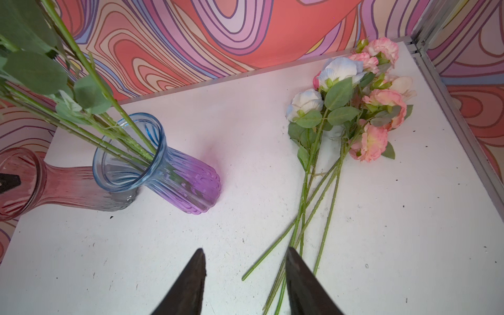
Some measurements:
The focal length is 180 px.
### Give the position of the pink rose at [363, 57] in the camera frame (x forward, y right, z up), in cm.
(35.9, 24.8, 19.0)

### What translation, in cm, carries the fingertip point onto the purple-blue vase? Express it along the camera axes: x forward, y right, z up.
(18.8, -9.6, 1.8)

